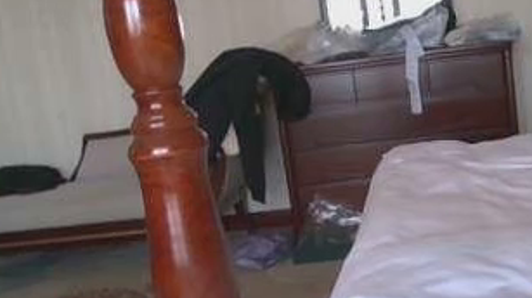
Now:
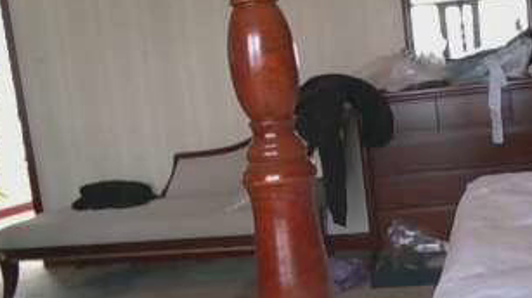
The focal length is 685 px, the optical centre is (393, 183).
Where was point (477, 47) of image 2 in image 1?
[395, 18]
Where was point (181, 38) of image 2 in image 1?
[83, 13]
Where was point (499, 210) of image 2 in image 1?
[412, 179]
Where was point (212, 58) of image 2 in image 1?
hidden
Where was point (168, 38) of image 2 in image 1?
[70, 13]
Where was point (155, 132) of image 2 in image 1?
[60, 113]
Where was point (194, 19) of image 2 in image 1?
out of view
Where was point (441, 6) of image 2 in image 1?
out of view
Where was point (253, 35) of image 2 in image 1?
out of view
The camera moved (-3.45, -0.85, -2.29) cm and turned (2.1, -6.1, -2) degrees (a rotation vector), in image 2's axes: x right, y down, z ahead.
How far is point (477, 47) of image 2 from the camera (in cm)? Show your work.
Match in image 1: (395, 18)
Lens distortion: small
With the camera's turn undone = (395, 18) rotated by (-2.1, 6.1, 2) degrees = (473, 45)
Parallax in x = 473 − 477 = -4 px, too small to triangulate
Depth by eye ≈ 369.3 cm
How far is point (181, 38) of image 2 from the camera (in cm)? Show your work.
Match in image 1: (83, 13)
Lens distortion: small
With the camera's turn undone = (83, 13) rotated by (-2.1, 6.1, 2) degrees = (175, 37)
Parallax in x = 175 − 181 = -6 px, too small to triangulate
Depth by eye ≈ 397.9 cm
